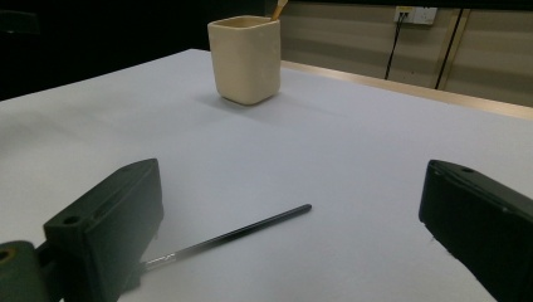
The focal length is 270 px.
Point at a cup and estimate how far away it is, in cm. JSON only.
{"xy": [245, 40], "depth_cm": 34.7}
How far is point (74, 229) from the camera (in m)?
0.055
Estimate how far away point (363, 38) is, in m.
1.403
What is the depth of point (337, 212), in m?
0.230
